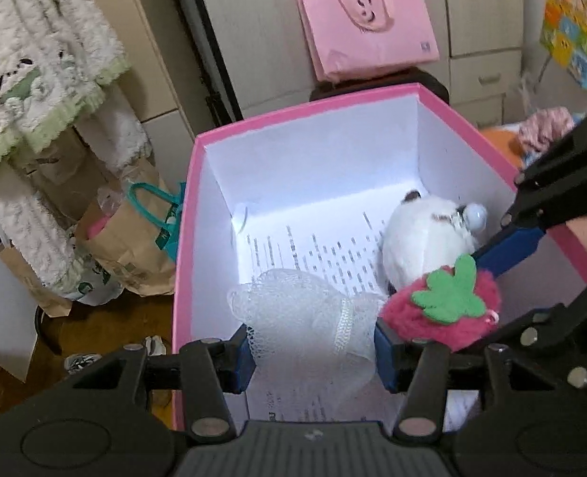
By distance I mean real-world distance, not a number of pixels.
- If I drew a straight line from the spot at [142, 301] to the spot at [480, 99], how long would it be? Use a full sentence.
- The distance separating the spot at [142, 301] and the spot at [480, 99] is roughly 144.5 cm.
- I'd like to know how much farther the spot at [480, 99] is than the spot at [28, 103] from where the camera is. Use a full sentence.
- The spot at [480, 99] is farther from the camera than the spot at [28, 103] by 55.9 cm.
- Between the spot at [87, 332] and the spot at [383, 68], how far is it? Use a full sentence.
- Between the spot at [383, 68] and the spot at [87, 332], the distance is 135.6 cm.
- is the spot at [383, 68] closer than 200 cm to the camera
Reply YES or NO.
- YES
- Quick one: depth of the spot at [22, 314]? Use a full sentence.
- Measured from the camera, the spot at [22, 314] is 104.0 cm away.
